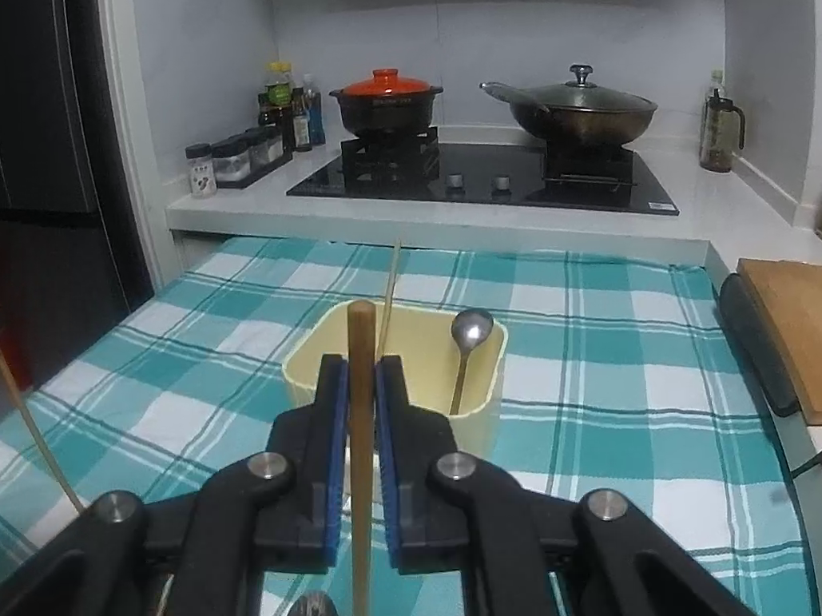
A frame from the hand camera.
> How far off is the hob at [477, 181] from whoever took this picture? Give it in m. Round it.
0.94m
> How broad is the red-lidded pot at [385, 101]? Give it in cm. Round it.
21cm
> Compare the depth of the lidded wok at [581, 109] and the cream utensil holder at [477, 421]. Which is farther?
the lidded wok
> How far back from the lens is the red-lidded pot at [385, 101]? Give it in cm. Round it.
97cm
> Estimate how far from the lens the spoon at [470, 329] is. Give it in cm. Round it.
39cm
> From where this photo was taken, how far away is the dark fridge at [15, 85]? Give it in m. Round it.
0.96m
